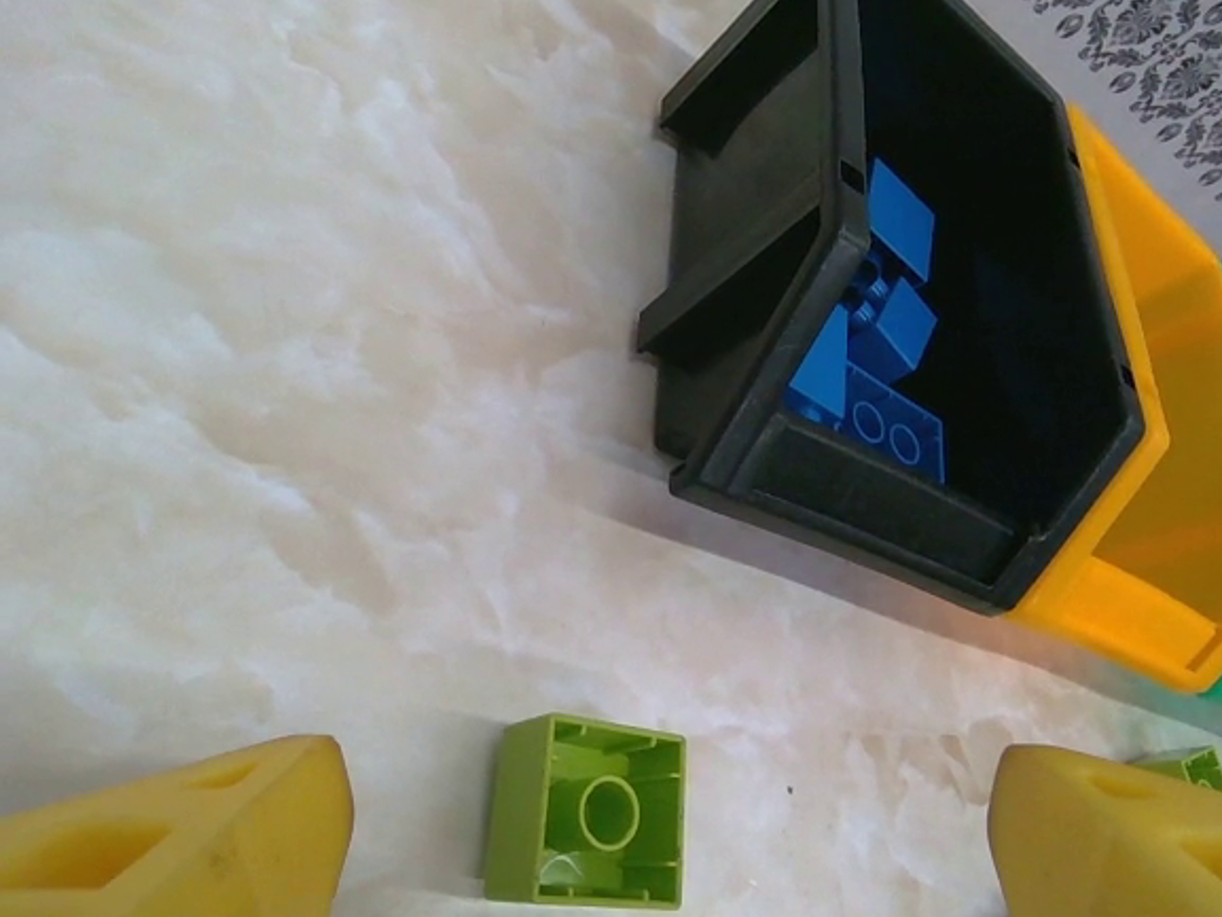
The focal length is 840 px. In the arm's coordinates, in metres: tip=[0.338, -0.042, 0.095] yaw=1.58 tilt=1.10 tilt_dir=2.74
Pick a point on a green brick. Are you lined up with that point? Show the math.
Green brick: pixel (585, 820)
Spot straight below the gripper: (392, 835)
Offset right in the picture: about 0.032 m
Offset up in the picture: about 0.004 m
Picture right, in the arm's axes = (cos(yaw), sin(yaw)) = (cos(1.58), sin(1.58)) = (-0.009, 1.000)
Picture up, in the arm's axes = (-sin(yaw), cos(yaw)) = (-1.000, -0.009)
Move = offset right * picture right + offset up * picture up = 0.032 * (-0.009, 1.000) + 0.004 * (-1.000, -0.009) = (-0.004, 0.032) m
Goal = tip + move = (0.338, -0.042) + (-0.004, 0.032) = (0.334, -0.010) m
Distance to move = sqrt((-0.004)^2 + 0.032^2) = 0.032 m
Lined up (within 0.02 m)? 0.032 >= 0.02, so no
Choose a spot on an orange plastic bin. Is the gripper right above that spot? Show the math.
Orange plastic bin: pixel (1197, 541)
Spot straight below the gripper: (392, 835)
Offset right in the picture: about 0.273 m
Offset up in the picture: about 0.115 m
Picture right, in the arm's axes = (cos(yaw), sin(yaw)) = (cos(1.58), sin(1.58)) = (-0.009, 1.000)
Picture up, in the arm's axes = (-sin(yaw), cos(yaw)) = (-1.000, -0.009)
Move = offset right * picture right + offset up * picture up = 0.273 * (-0.009, 1.000) + 0.115 * (-1.000, -0.009) = (-0.117, 0.272) m
Goal = tip + move = (0.338, -0.042) + (-0.117, 0.272) = (0.221, 0.230) m
Distance to move = sqrt((-0.117)^2 + 0.272^2) = 0.296 m
Lined up (within 0.02 m)? 0.296 >= 0.02, so no
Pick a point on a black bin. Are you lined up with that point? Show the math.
Black bin: pixel (854, 68)
Spot straight below the gripper: (392, 835)
Offset right in the picture: about 0.050 m
Offset up in the picture: about 0.164 m
Picture right, in the arm's axes = (cos(yaw), sin(yaw)) = (cos(1.58), sin(1.58)) = (-0.009, 1.000)
Picture up, in the arm's axes = (-sin(yaw), cos(yaw)) = (-1.000, -0.009)
Move = offset right * picture right + offset up * picture up = 0.050 * (-0.009, 1.000) + 0.164 * (-1.000, -0.009) = (-0.164, 0.049) m
Goal = tip + move = (0.338, -0.042) + (-0.164, 0.049) = (0.174, 0.007) m
Distance to move = sqrt((-0.164)^2 + 0.049^2) = 0.171 m
Lined up (within 0.02 m)? 0.171 >= 0.02, so no
